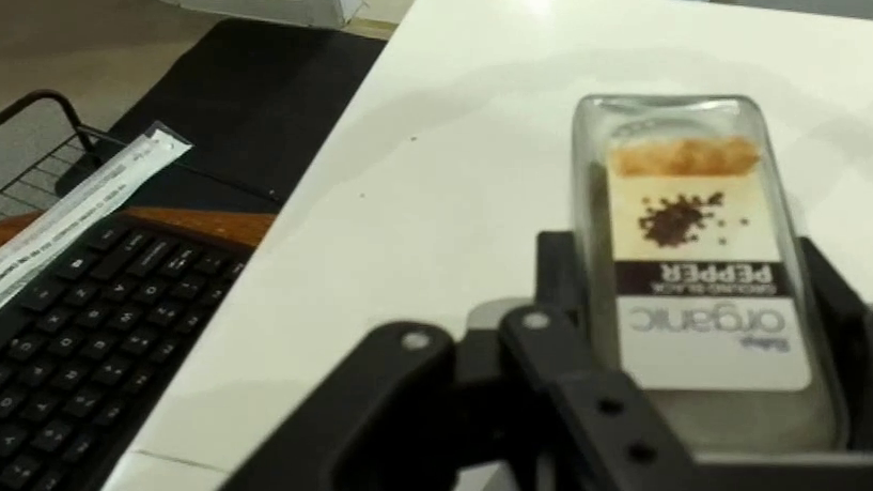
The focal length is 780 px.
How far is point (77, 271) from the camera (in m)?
0.452
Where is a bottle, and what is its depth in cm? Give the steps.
Location: (704, 325)
Endpoints: (589, 306), (799, 248)
Size in pixels = √((799 − 589)² + (306 − 248)²) = 218 px
Actual size ≈ 4.0 cm
Depth = focal length × actual size ÷ size in pixels = 780 × 4.0 ÷ 218 = 14.3 cm
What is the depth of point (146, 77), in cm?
193.1
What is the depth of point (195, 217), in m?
0.503
